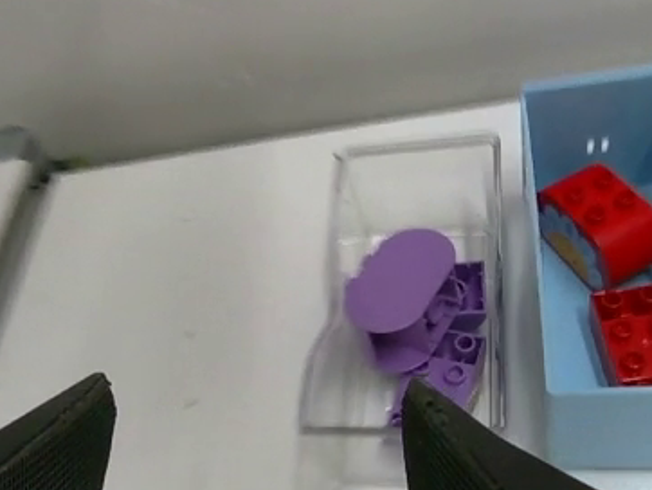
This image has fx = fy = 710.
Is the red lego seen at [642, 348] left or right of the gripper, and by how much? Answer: right: 15.9cm
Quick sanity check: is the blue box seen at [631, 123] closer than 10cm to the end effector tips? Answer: no
